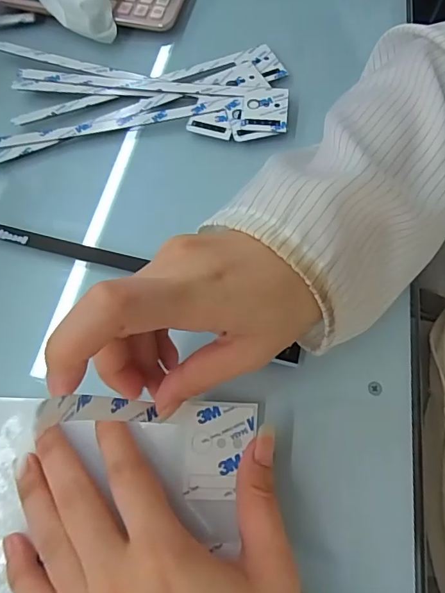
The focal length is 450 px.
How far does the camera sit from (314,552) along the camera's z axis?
0.252 meters

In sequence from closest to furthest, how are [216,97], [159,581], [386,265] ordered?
[159,581] < [386,265] < [216,97]

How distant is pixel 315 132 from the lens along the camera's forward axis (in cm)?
97.8

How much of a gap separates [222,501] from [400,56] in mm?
287

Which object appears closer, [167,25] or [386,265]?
[386,265]

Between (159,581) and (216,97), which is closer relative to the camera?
(159,581)

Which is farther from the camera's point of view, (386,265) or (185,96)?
(185,96)

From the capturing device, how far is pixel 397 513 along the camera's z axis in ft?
0.853

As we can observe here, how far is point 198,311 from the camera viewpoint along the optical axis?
180 millimetres

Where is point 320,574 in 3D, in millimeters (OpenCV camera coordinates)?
(50, 137, 246)

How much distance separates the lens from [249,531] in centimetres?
21.8

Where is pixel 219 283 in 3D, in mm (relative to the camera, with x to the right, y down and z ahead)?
(-1, -7, 184)

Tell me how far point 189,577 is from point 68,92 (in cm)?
34.1

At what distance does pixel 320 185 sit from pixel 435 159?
81 millimetres

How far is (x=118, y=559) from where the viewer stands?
0.667 feet

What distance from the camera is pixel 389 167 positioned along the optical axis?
231 millimetres

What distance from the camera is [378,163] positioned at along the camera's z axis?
0.746ft

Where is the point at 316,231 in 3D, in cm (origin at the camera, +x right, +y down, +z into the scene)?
(4.3, -3.1, 20.1)

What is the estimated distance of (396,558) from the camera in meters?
0.250

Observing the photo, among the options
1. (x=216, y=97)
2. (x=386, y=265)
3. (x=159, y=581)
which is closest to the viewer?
(x=159, y=581)

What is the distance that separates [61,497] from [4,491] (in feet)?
0.148

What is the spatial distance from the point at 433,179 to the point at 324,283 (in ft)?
0.318

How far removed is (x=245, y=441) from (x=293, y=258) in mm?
112
